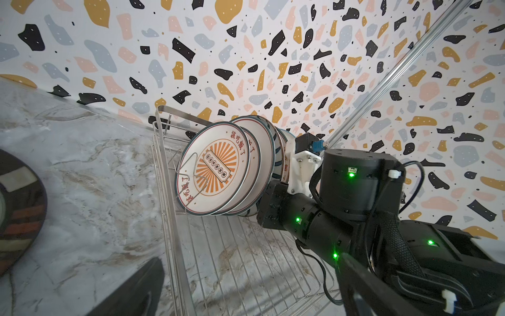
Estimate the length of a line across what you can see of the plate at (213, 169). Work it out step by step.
True span ≈ 17.7 cm
Opposite edges: (199, 215), (226, 122)
Span in pixels = √((226 − 199)² + (215 − 122)²) = 97 px
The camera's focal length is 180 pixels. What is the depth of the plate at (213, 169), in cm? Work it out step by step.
Distance from the camera = focal length × true span / span in pixels = 180 × 17.7 / 97 = 32.8 cm
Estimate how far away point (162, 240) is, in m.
0.29
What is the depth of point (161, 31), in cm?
38.1
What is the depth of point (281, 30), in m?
0.46
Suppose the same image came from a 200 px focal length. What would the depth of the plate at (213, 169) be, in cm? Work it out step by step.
Distance from the camera = focal length × true span / span in pixels = 200 × 17.7 / 97 = 36.5 cm
